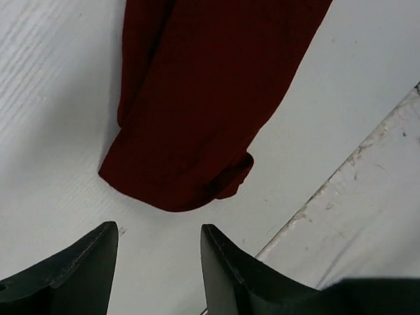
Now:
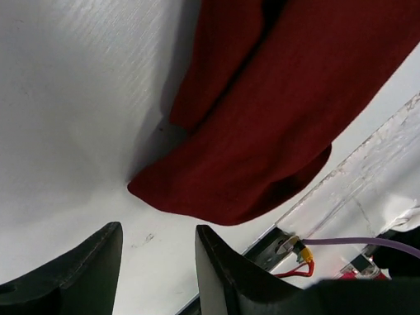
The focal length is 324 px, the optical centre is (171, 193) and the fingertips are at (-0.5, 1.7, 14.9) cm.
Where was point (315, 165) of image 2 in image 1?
[237, 172]
